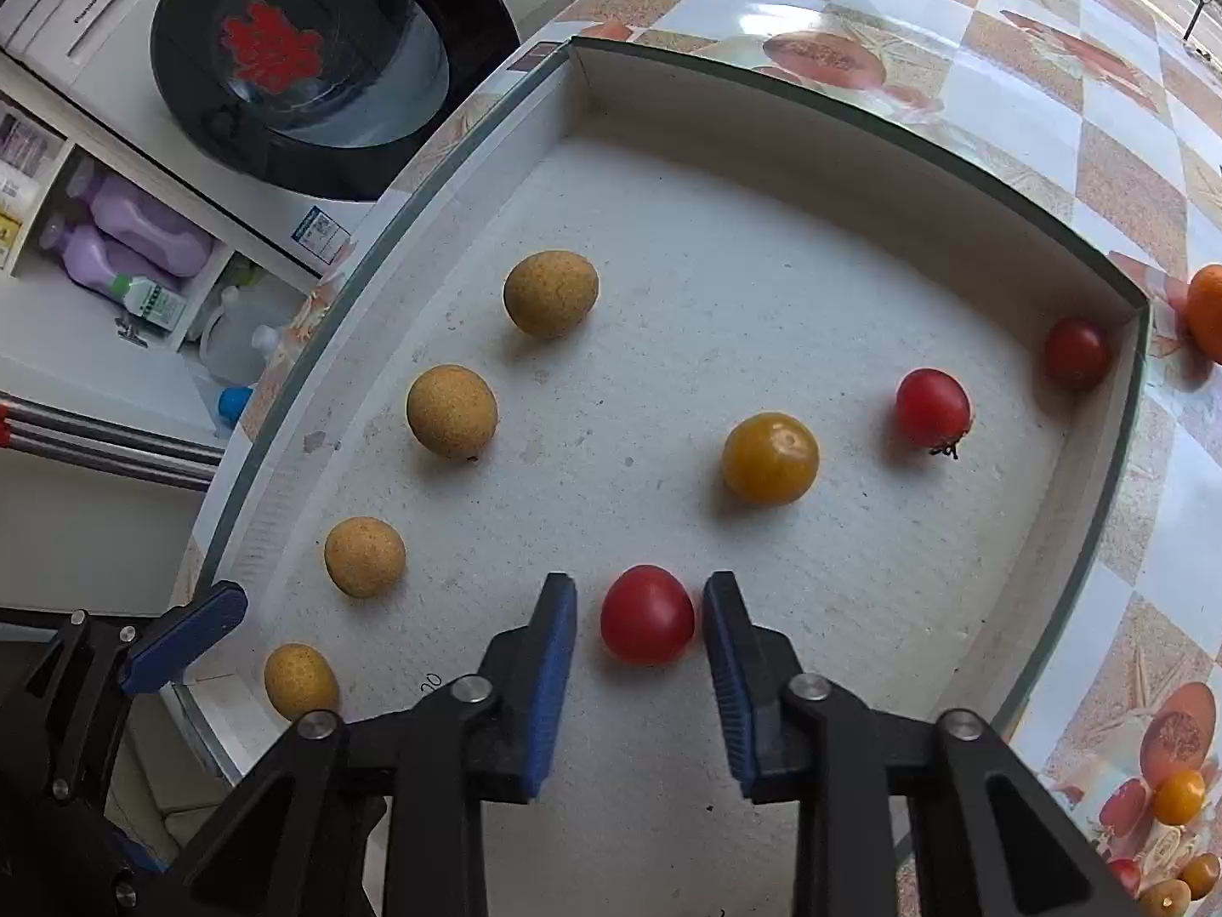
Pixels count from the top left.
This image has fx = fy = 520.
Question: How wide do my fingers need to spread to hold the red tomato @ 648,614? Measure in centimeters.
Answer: Around 2.2cm, I'd say.

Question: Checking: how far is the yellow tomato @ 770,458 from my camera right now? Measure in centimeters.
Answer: The yellow tomato @ 770,458 sits about 11.4cm away.

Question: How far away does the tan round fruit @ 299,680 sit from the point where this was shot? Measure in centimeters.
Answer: The tan round fruit @ 299,680 sits about 12.8cm away.

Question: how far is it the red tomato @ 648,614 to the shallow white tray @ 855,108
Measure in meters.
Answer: The distance is about 0.147m.

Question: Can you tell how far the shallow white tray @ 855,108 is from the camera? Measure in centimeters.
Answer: I'd say 11.5cm.

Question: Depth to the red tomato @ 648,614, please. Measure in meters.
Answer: I'd say 0.112m.

